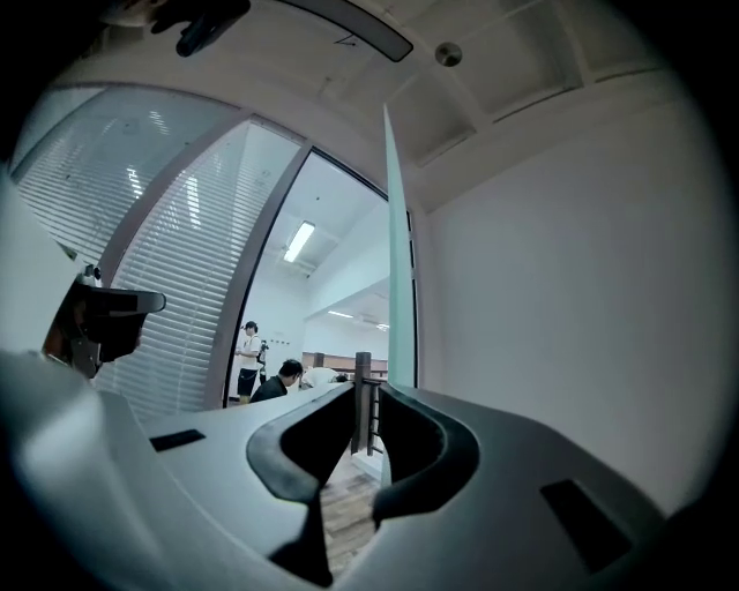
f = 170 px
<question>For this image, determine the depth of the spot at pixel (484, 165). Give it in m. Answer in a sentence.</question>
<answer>That's 1.3 meters.</answer>
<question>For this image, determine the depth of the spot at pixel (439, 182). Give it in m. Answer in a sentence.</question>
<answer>That's 1.8 meters.</answer>
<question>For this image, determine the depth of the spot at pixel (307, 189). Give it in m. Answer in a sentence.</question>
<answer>That's 2.5 meters.</answer>
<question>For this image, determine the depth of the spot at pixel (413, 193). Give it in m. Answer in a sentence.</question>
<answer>That's 1.6 meters.</answer>
